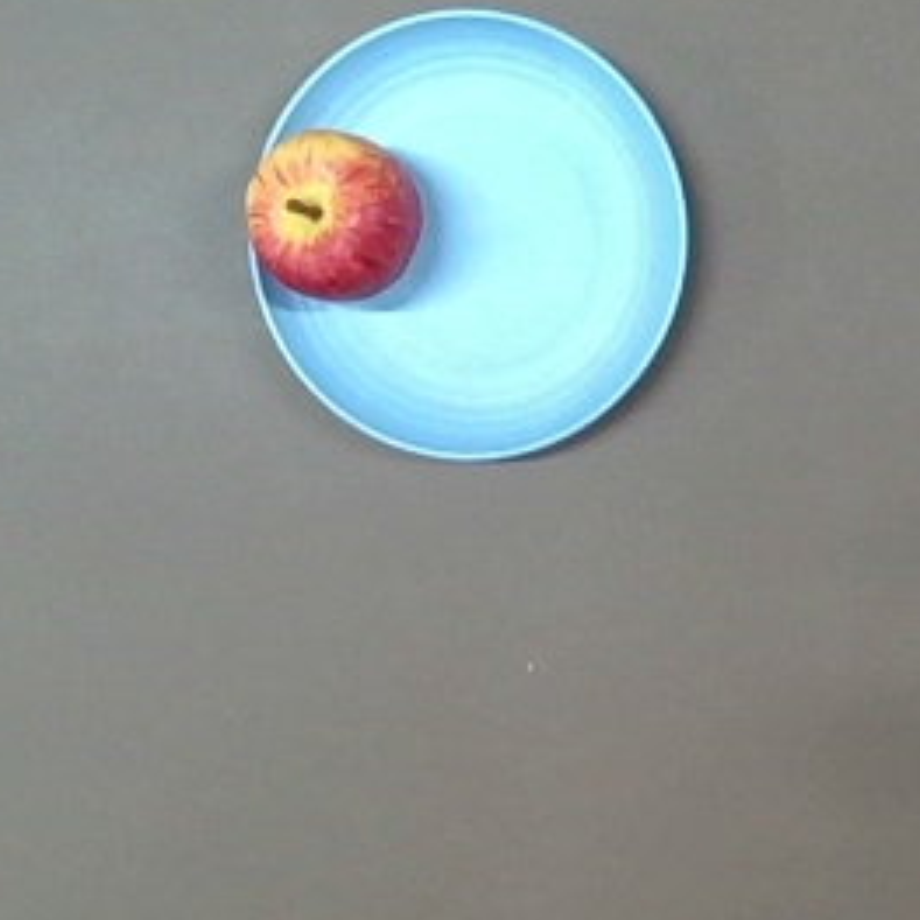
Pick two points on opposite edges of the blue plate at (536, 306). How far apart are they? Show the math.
Physical size ≈ 20.0 cm
Opposite edges: (451, 456), (492, 13)
Size in the image = √((492 - 451)² + (456 - 13)²) = 445 px
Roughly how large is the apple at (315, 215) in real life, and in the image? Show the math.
Physical size ≈ 7.5 cm
Opposite edges: (246, 215), (421, 215)
Size in the image = 421 - 246 = 175 px
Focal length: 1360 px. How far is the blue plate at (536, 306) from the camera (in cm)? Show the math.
Distance = focal length × physical size / size in the image = 1360 × 20.0 / 445 = 61.1 cm
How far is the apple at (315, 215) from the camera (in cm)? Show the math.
Distance = focal length × physical size / size in the image = 1360 × 7.5 / 175 = 58.3 cm
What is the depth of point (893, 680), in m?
0.656
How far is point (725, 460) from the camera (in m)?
0.644
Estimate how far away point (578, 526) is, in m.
0.652
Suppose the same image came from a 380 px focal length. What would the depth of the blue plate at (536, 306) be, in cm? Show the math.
Distance = focal length × physical size / size in the image = 380 × 20.0 / 445 = 17.1 cm
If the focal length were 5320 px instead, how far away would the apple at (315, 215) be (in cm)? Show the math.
Distance = focal length × physical size / size in the image = 5320 × 7.5 / 175 = 228.0 cm
